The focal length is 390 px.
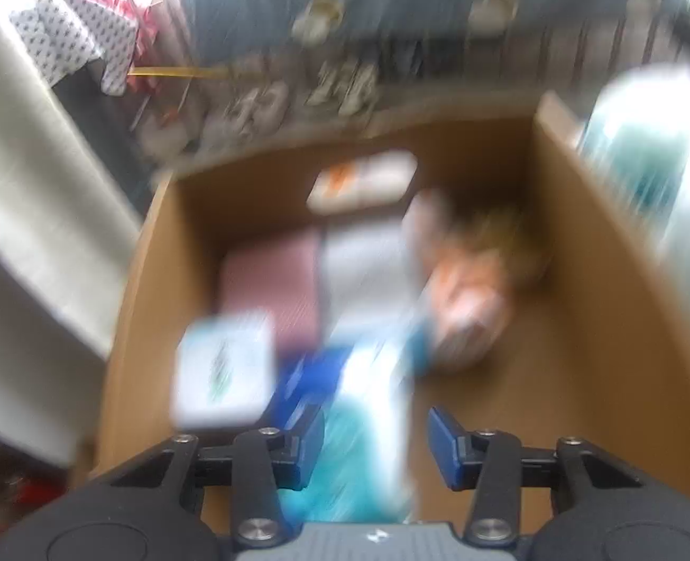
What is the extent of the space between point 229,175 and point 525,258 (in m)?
0.24

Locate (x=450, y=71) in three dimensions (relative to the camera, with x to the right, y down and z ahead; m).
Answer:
(0.387, -0.819, 1.339)

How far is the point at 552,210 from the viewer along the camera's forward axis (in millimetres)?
263

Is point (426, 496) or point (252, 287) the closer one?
point (426, 496)

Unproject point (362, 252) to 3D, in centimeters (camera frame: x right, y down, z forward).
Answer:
(1.4, -2.2, 31.8)

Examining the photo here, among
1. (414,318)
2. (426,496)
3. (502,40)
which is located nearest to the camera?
(426,496)

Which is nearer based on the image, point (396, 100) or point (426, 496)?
point (426, 496)

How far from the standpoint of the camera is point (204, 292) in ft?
0.97

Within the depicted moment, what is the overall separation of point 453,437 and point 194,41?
1578 mm

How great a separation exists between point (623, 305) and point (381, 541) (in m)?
0.20

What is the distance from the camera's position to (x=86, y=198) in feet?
2.01

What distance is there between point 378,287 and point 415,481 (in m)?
0.14

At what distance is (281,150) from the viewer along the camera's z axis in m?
0.28

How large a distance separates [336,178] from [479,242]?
0.12 metres

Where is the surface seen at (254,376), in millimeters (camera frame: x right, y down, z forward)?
(-55, 56, 227)

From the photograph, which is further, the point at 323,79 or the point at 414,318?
the point at 323,79

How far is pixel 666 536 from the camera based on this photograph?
38 mm

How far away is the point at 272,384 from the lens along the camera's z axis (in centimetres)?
22.8

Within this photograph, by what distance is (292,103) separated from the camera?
135.7cm

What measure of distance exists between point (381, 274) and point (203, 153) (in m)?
1.23

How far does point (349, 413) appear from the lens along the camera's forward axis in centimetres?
21.8

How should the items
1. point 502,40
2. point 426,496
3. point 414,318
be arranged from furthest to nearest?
1. point 502,40
2. point 414,318
3. point 426,496

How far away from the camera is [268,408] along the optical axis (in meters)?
0.22
